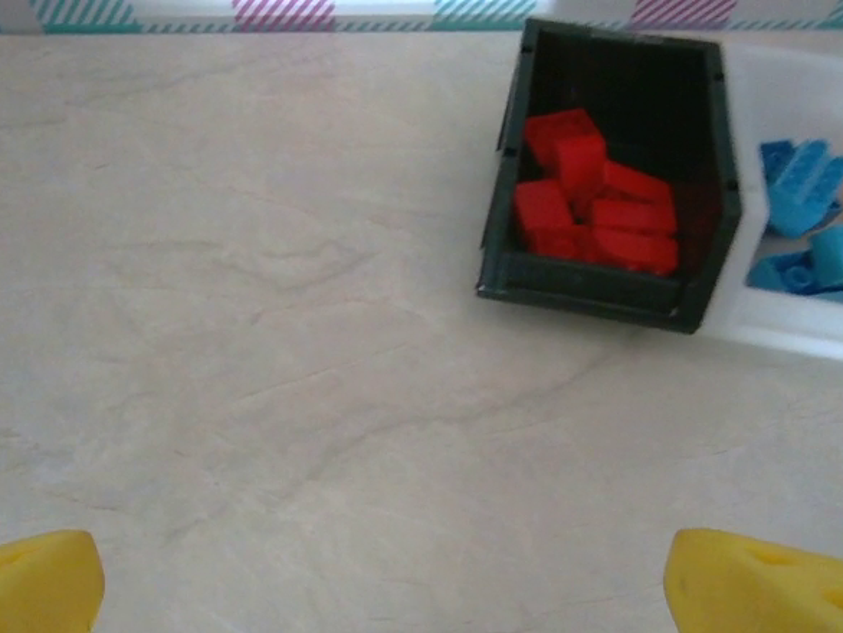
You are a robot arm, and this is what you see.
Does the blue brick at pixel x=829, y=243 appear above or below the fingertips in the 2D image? In the 2D image, the blue brick at pixel x=829, y=243 is above the fingertips.
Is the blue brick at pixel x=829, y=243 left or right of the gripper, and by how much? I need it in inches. Taken left-right from the claw, the blue brick at pixel x=829, y=243 is located 9.9 inches to the right.
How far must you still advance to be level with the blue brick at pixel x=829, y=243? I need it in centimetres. Counting only the direction the gripper points, the blue brick at pixel x=829, y=243 is ahead of the jaw tips by 23.7 centimetres.
